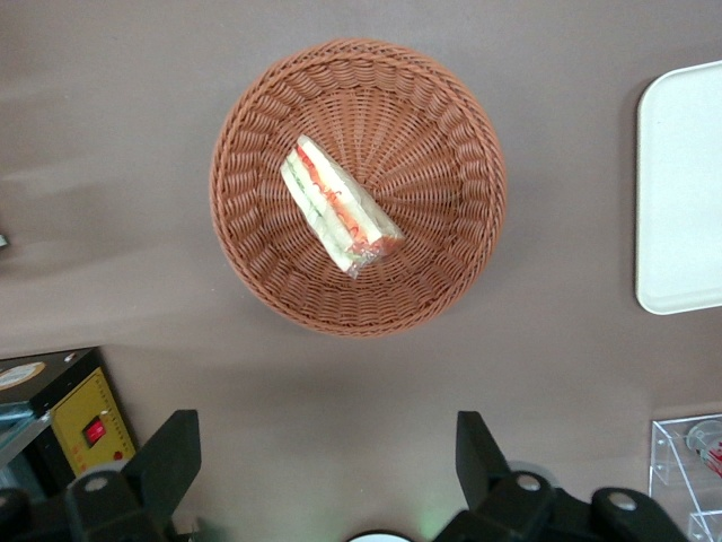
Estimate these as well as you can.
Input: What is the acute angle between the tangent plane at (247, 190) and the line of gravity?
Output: 30°.
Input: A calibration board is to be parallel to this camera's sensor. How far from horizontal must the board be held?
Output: 19°.
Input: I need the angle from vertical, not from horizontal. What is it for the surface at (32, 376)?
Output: 0°.
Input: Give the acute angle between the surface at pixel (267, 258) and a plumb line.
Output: 31°.
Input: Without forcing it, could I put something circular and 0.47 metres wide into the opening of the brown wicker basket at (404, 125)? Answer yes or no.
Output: No.
